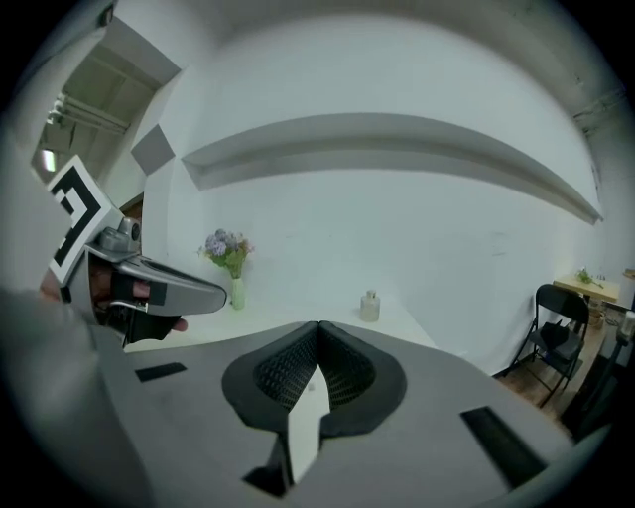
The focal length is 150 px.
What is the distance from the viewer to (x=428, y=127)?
1.390ft

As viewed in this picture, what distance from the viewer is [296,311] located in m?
0.559

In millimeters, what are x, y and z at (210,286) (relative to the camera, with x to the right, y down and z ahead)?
(-102, 34, 123)

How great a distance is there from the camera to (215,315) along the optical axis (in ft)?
1.590

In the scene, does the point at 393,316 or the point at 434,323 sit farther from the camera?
the point at 434,323

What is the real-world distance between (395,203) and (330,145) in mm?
389

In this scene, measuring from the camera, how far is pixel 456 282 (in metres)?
0.544

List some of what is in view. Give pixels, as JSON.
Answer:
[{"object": "pale glass jar", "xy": [371, 306]}]

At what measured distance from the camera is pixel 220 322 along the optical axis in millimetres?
439

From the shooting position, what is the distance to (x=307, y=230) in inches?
25.21

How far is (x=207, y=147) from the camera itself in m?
0.546

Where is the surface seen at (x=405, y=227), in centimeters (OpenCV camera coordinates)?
(36.5, -9.6, 57.4)

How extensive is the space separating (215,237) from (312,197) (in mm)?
408

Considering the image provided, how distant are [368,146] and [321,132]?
0.215m

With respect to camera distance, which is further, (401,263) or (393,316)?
(401,263)

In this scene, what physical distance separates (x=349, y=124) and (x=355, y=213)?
37.0 cm

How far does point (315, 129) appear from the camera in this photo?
0.527 meters
